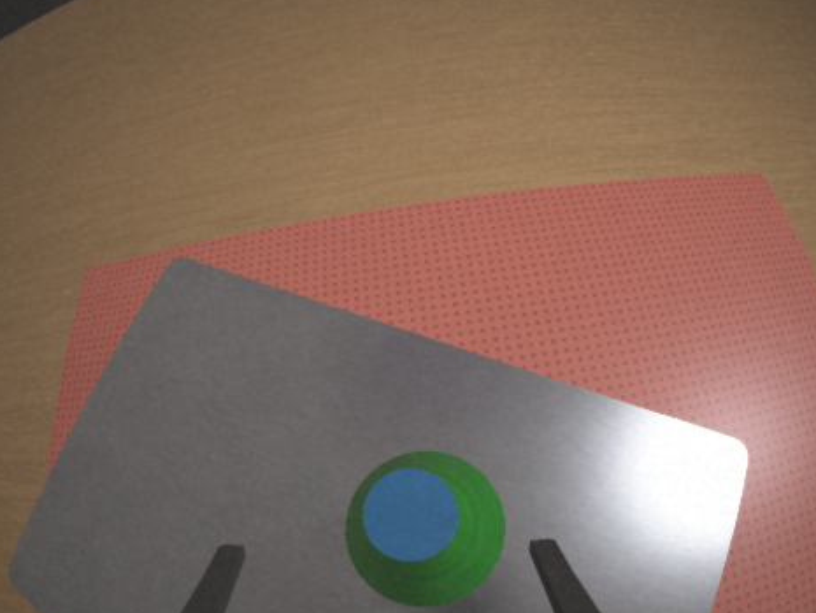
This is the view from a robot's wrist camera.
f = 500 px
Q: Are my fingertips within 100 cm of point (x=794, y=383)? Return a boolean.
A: True
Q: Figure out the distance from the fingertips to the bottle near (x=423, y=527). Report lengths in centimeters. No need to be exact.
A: 2 cm
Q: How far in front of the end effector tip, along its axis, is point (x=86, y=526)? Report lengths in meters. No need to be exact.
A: 0.21 m
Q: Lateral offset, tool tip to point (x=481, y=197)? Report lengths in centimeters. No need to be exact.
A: 9 cm to the right
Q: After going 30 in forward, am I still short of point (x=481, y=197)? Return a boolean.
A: False
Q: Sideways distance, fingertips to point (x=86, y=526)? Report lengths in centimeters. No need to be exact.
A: 26 cm to the left
